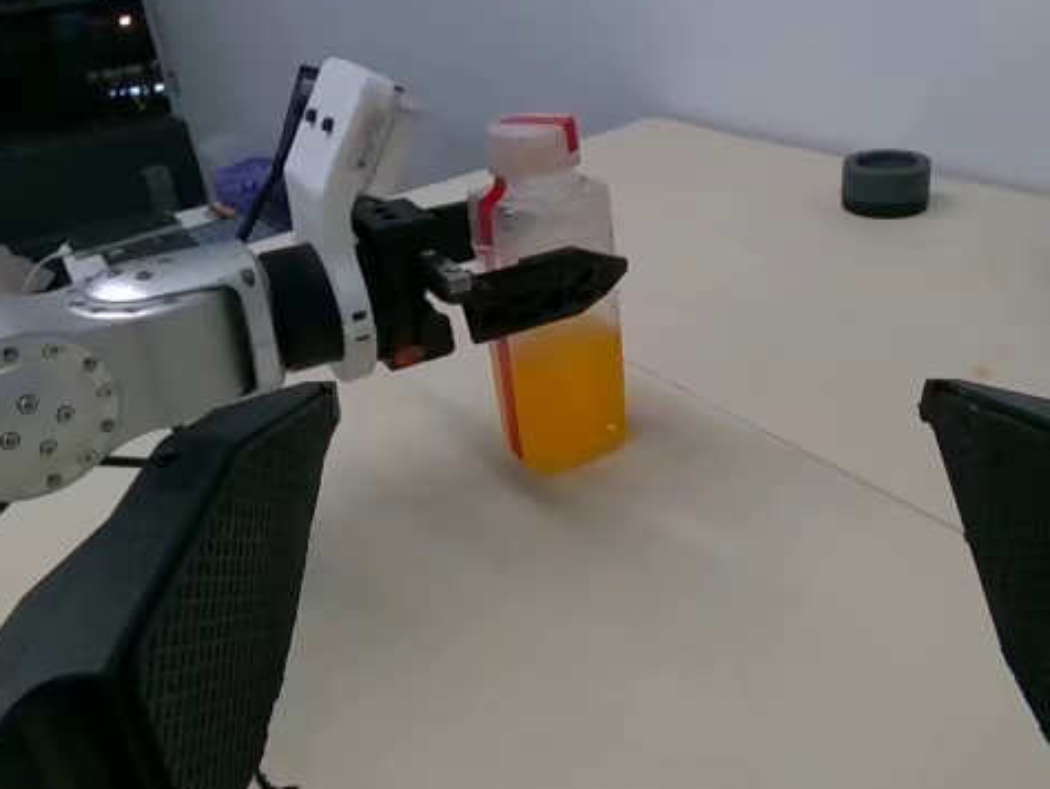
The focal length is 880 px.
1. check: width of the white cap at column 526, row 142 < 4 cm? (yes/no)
yes
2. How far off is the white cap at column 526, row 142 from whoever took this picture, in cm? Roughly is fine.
Depth: 35 cm.
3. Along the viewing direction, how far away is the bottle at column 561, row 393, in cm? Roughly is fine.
Depth: 39 cm.
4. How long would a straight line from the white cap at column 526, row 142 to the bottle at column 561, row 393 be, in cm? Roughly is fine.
It's about 11 cm.
